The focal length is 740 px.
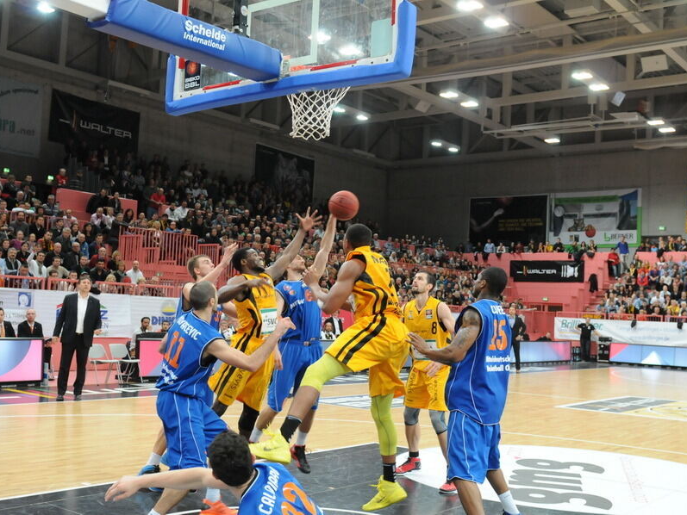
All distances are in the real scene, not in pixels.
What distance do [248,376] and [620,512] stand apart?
3.25 meters

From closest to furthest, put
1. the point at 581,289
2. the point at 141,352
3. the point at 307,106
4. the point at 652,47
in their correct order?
1. the point at 307,106
2. the point at 141,352
3. the point at 652,47
4. the point at 581,289

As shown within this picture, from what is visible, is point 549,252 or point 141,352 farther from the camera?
point 549,252

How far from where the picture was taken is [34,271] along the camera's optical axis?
1553 centimetres

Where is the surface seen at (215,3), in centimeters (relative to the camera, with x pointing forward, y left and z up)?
(802, 139, 277)

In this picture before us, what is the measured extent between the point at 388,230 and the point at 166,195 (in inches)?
768

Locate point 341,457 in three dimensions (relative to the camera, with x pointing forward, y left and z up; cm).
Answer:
(767, 2, -209)

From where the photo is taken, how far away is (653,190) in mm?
35789

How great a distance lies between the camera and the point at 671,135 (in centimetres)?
3543

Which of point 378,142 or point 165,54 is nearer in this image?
point 165,54

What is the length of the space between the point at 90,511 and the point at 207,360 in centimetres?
173

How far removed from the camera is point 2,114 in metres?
24.4

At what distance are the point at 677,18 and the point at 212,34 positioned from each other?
1952 cm

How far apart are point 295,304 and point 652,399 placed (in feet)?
36.2

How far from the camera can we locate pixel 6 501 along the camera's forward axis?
5.56 metres

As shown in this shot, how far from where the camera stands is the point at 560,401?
47.3 feet

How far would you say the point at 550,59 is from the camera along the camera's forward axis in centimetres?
2213

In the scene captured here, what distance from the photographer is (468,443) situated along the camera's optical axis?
4.78 meters

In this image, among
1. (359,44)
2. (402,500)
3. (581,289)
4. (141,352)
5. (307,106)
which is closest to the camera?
(402,500)

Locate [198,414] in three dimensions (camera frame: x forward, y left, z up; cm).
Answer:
(465, 92, -100)

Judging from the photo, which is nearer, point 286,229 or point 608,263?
point 286,229

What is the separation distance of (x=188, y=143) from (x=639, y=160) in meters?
21.6

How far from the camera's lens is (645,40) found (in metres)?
20.5
